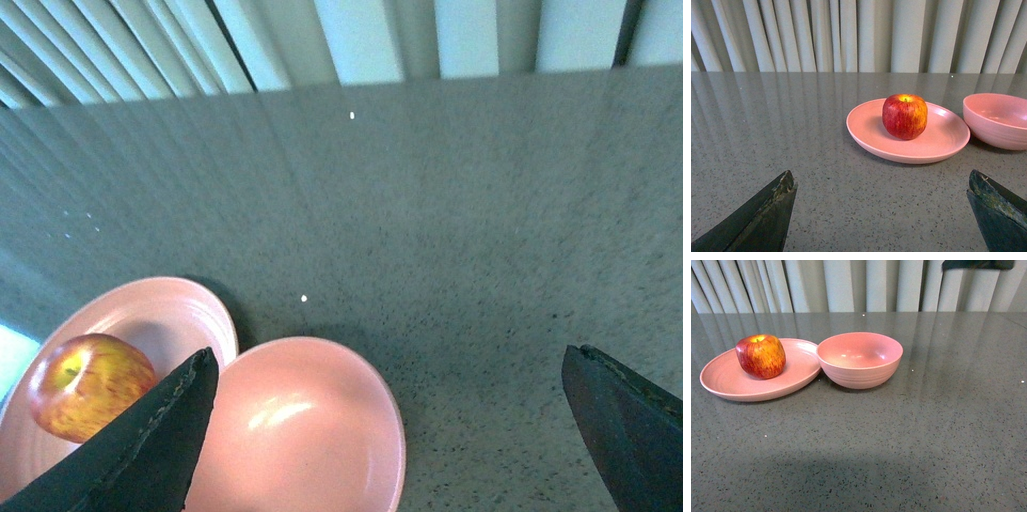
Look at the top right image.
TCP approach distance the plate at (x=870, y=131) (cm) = 22.5
